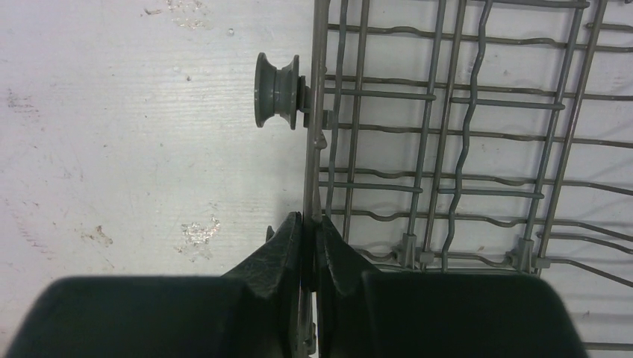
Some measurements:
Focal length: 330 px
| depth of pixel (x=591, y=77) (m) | 0.203 |
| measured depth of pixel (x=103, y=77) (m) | 0.199 |
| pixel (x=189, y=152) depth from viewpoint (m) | 0.211 |
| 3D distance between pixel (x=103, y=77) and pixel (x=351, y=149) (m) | 0.161 |
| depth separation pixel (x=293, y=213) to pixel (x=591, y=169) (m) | 0.078 |
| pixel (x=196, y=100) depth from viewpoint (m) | 0.203 |
